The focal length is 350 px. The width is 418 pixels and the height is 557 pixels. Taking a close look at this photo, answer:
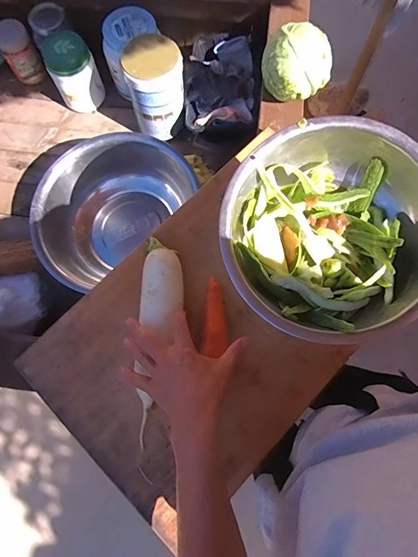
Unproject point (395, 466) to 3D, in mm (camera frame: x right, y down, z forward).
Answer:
(145, 146, 271)

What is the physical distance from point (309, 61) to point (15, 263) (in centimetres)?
68.1

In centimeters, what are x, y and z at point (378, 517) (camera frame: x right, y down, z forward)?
(11.2, 15.8, 23.1)

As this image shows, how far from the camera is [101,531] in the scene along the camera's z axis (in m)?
1.134

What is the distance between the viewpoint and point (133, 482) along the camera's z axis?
470 mm

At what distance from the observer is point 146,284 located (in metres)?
0.497

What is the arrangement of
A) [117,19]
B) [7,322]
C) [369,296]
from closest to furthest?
1. [369,296]
2. [7,322]
3. [117,19]

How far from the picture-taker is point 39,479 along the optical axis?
3.629ft

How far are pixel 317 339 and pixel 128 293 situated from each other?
0.970ft

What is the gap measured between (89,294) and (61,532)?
38.01 inches

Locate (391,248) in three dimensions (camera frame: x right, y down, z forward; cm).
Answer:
(21.1, -3.4, 40.3)

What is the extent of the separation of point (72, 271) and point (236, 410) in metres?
0.433

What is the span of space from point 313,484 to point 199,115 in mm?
733

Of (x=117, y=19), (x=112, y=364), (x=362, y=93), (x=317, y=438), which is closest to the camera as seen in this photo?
(x=317, y=438)

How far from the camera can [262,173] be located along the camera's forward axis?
1.394ft

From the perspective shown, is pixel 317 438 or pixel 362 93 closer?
pixel 317 438

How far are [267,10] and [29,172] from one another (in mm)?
642

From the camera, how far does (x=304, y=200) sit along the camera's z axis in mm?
435

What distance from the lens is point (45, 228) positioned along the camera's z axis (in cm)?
70.2

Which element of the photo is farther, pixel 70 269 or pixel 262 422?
pixel 70 269

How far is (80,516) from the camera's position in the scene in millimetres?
1117

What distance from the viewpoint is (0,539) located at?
4.537ft

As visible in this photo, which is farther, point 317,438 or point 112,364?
point 112,364
